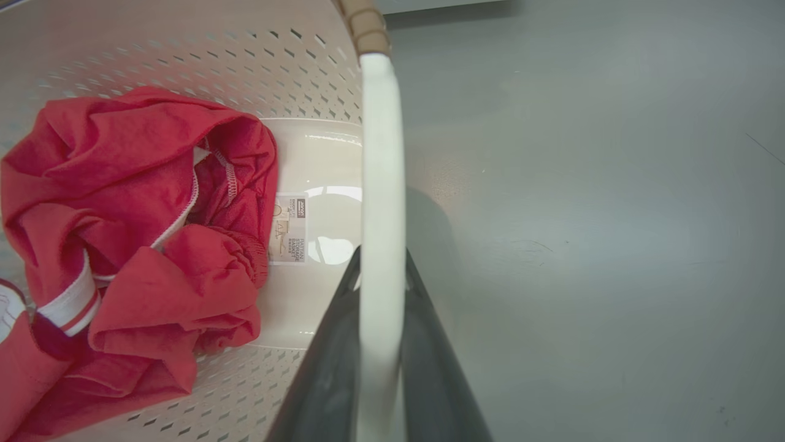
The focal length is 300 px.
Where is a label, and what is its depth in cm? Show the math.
Location: (289, 228)
Edge pixels: (287, 194), (287, 263)
Size in pixels = 263 - 194 = 69 px
Physical size ≈ 5.5 cm
Distance = focal length · physical size / size in pixels = 300 · 5.5 / 69 = 23.9 cm
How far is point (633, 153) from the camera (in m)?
0.202
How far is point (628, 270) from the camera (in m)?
0.201
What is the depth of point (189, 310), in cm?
17.1
